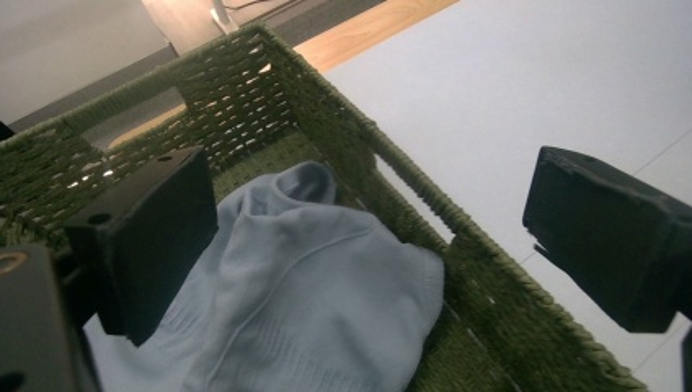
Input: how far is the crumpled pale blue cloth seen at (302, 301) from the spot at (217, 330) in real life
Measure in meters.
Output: 0.063
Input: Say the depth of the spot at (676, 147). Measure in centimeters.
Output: 31.7
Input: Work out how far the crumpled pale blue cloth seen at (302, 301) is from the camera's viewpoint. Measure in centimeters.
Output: 23.9
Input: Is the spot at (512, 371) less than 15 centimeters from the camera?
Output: No
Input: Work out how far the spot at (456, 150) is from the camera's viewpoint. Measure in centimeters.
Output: 34.2
